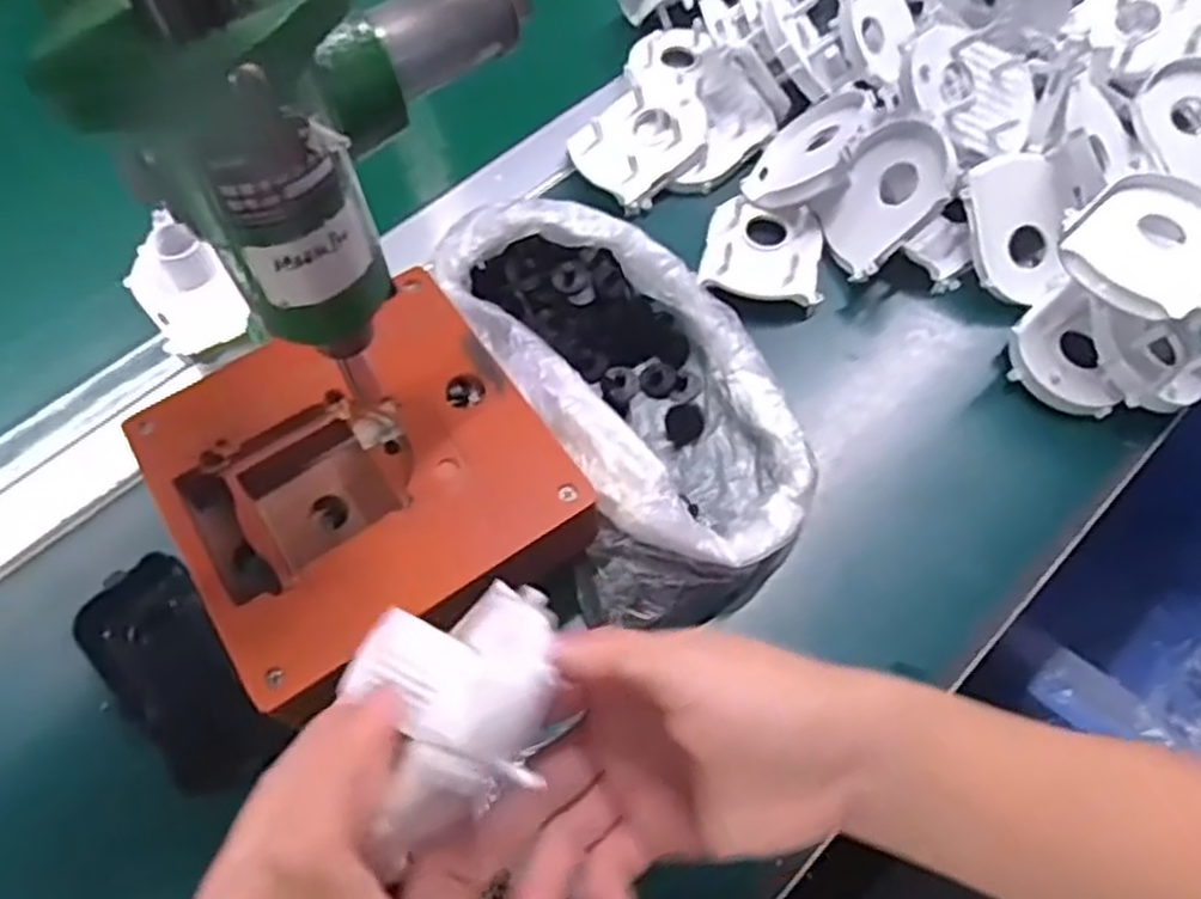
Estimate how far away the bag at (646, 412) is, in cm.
42.3
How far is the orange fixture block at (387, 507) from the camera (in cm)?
38.1
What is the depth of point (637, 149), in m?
0.506
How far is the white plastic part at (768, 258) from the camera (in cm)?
47.7
